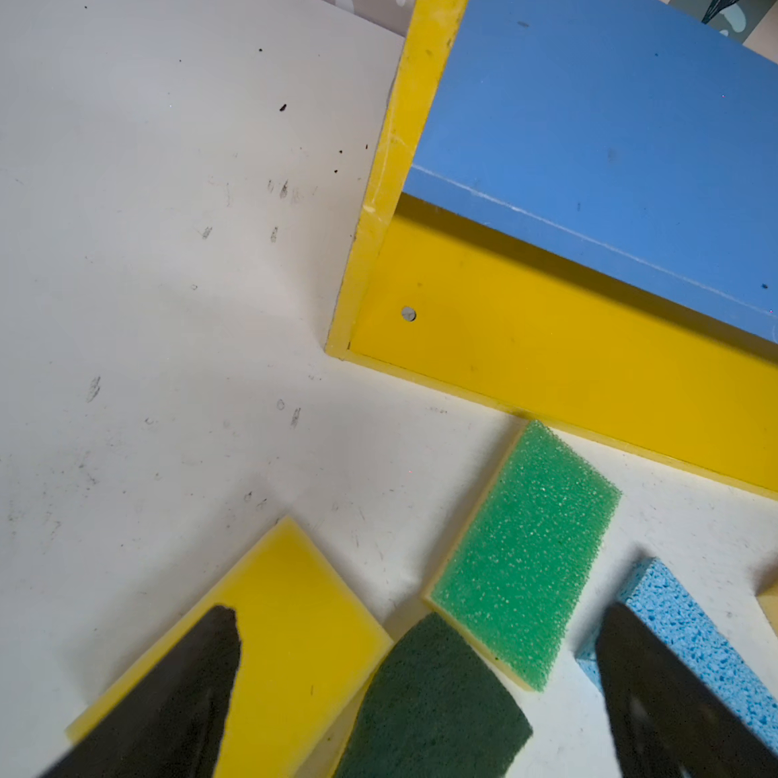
When passing the green sponge at pixel (442, 720) over to the yellow sponge at pixel (317, 645), does the object travel leftward in the photo?
[a] no [b] yes
Answer:
b
Cropping steadily from the left border, which object starts losing pixels first: the green sponge at pixel (442, 720) or the yellow sponge at pixel (317, 645)?
[a] the green sponge [b] the yellow sponge
Answer:
b
